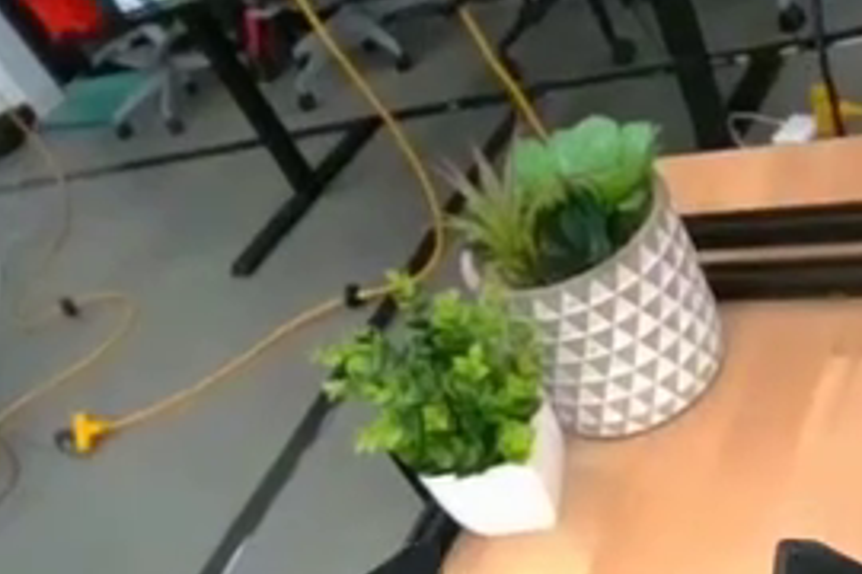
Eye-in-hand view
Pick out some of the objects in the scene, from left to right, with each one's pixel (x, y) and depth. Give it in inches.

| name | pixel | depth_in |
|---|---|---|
| small white potted plant | [454, 387] | 21.3 |
| green succulent plant | [566, 202] | 22.7 |
| small white potted plant | [579, 231] | 22.7 |
| white patterned plant pot | [630, 342] | 23.7 |

